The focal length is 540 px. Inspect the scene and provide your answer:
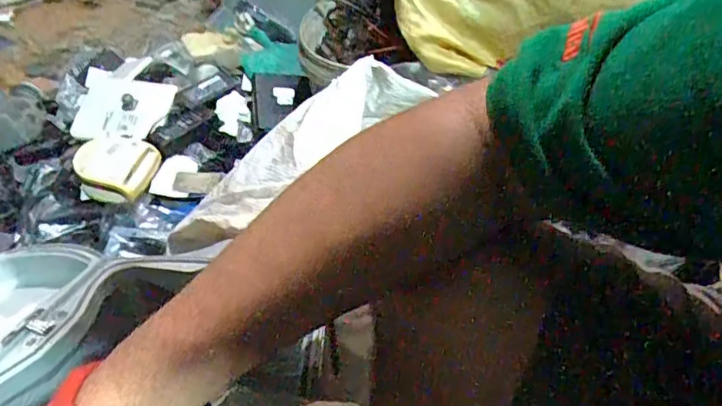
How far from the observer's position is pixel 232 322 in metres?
0.28

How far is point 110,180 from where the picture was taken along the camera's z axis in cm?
98.5

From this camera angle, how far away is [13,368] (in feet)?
1.25

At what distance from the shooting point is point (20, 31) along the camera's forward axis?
1.73 metres

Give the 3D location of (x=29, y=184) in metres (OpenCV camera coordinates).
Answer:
(-0.684, -0.039, 1.111)

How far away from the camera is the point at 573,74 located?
10.20 inches

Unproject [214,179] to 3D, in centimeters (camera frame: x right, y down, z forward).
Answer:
(-29.3, -4.7, 107.7)

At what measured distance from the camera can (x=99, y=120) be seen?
113.4 cm

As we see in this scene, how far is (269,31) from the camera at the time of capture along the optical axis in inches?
55.93

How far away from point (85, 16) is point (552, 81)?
6.398ft

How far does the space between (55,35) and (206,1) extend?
1.630ft

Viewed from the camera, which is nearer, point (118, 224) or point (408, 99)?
point (408, 99)

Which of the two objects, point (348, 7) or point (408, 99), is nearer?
point (408, 99)

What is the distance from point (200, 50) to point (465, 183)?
3.590 feet

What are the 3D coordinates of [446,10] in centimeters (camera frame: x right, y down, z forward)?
(12.8, -28.9, 80.7)

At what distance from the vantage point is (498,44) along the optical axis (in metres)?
0.88

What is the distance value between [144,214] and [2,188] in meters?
0.41

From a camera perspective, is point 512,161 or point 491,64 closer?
point 512,161

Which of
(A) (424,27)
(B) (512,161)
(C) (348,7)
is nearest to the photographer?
(B) (512,161)

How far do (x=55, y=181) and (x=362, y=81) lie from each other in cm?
76.0

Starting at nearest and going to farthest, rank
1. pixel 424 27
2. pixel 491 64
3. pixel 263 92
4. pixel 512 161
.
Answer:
pixel 512 161, pixel 424 27, pixel 491 64, pixel 263 92

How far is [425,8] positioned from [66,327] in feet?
2.07

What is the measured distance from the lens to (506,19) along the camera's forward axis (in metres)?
0.84
